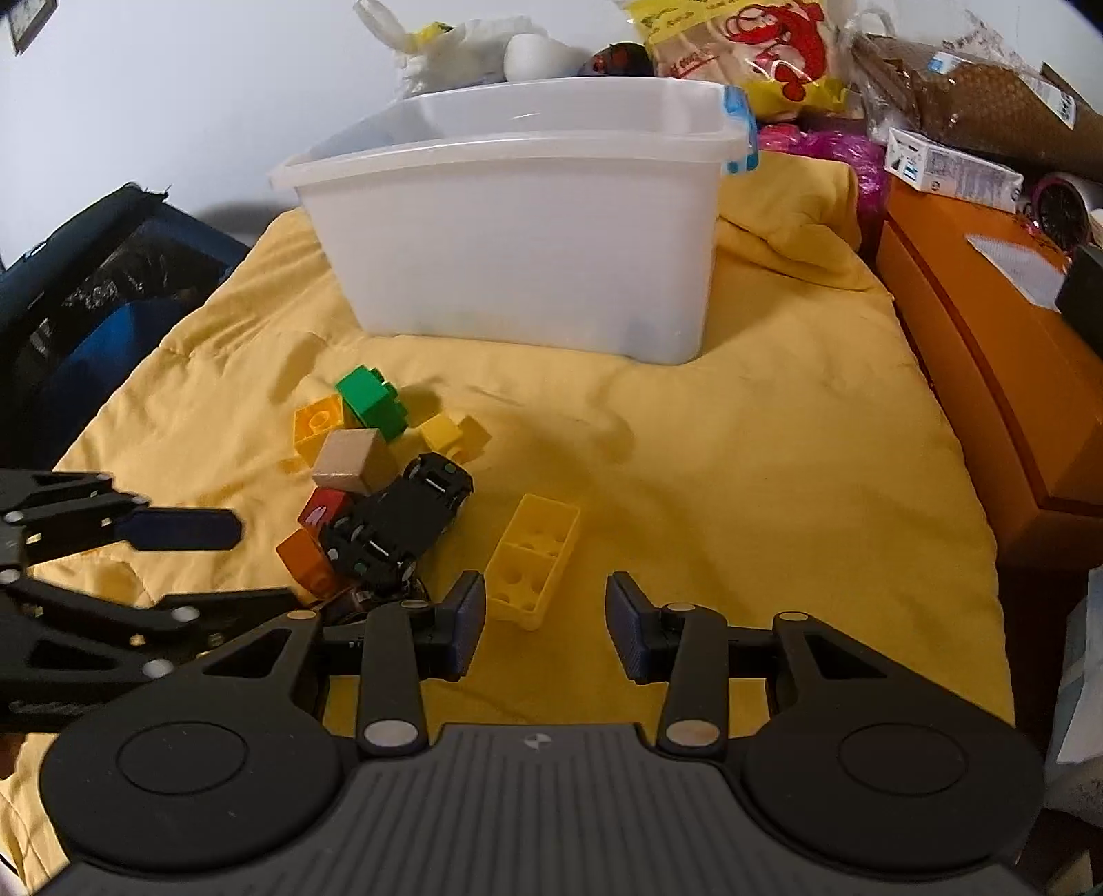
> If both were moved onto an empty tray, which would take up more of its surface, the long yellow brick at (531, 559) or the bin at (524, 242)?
the bin
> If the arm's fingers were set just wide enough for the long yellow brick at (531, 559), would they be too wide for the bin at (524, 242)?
no
